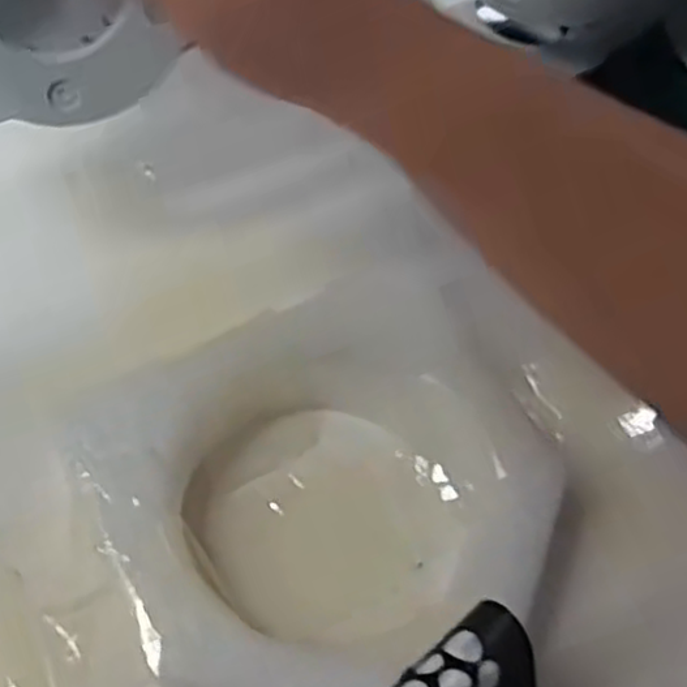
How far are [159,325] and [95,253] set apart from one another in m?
0.041

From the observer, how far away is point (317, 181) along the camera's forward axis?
352 millimetres

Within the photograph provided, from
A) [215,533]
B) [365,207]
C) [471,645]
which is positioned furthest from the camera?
[365,207]

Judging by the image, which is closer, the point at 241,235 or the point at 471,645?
the point at 471,645

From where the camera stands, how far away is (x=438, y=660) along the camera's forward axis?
226mm

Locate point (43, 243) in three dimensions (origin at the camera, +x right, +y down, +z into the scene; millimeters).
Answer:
(-125, -42, 356)

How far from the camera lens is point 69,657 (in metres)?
0.273

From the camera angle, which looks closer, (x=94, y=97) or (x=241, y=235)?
(x=94, y=97)

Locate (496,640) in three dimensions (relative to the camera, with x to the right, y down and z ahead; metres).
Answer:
(0.038, 0.077, 0.237)

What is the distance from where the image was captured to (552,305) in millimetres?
294

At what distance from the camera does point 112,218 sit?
1.184ft

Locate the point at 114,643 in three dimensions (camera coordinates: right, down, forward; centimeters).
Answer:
(-7.5, 9.8, 27.7)

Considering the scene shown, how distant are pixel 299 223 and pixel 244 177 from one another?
29 mm

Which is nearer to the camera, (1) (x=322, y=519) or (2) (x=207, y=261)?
(1) (x=322, y=519)

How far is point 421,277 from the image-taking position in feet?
1.120

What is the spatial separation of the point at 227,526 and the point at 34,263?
0.139m

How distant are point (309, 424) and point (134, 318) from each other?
0.087 m

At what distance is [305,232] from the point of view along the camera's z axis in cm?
35.6

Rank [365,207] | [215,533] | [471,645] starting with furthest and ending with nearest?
[365,207] → [215,533] → [471,645]

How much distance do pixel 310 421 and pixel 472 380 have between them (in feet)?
0.201

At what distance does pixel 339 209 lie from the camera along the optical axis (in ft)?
1.152

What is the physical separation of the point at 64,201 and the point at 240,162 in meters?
0.075

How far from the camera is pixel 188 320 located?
360mm
